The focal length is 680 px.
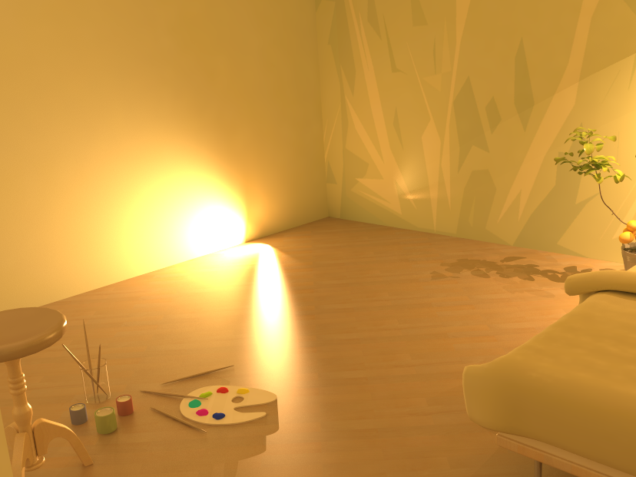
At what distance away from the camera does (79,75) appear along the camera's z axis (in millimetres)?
3820

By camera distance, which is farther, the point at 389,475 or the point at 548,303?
the point at 548,303

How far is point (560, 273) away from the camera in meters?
3.86

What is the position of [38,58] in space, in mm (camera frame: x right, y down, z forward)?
(-1524, -978, 3636)

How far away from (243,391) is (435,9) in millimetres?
2875

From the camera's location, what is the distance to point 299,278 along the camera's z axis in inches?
159

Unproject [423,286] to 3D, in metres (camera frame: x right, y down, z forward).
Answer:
(0.58, 0.27, 3.78)

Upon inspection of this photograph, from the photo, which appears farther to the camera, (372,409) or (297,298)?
(297,298)

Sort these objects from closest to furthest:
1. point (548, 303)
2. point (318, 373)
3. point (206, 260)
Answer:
point (318, 373) → point (548, 303) → point (206, 260)

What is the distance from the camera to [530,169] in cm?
420

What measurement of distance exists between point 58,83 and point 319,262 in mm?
1871

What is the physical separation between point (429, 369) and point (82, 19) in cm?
270

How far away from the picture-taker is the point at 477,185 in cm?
448

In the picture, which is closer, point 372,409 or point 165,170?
point 372,409

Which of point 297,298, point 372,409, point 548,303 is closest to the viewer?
point 372,409

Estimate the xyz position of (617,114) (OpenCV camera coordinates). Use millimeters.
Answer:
(1638, -678, 3772)

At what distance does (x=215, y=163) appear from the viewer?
4607 mm

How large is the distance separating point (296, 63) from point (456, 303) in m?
2.38

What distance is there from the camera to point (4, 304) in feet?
12.1

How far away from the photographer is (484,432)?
7.72 ft

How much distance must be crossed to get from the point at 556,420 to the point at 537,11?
2881mm

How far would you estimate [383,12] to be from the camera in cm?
467

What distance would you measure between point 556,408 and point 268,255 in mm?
2962
